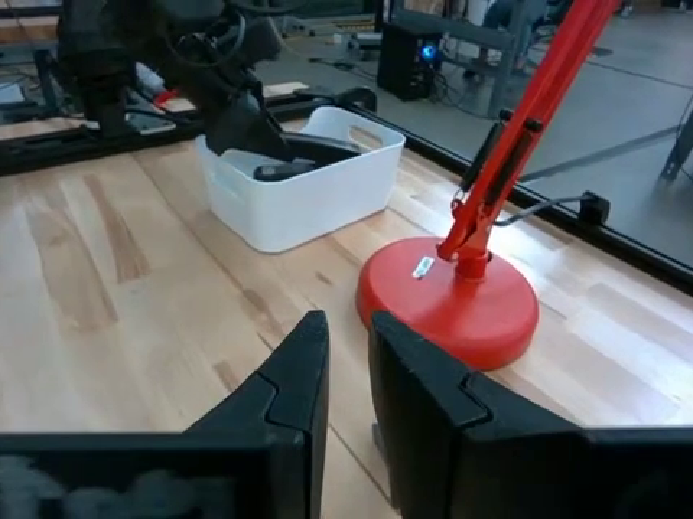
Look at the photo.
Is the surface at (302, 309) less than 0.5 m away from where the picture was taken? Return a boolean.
true
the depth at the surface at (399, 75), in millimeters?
3583 mm, roughly.
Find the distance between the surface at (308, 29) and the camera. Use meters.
It's roughly 5.105 m from the lens.
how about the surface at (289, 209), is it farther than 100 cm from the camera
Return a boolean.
false
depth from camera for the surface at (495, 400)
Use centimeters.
I'd say 7.0 cm.
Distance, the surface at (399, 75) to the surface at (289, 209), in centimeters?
roughly 345.3 cm
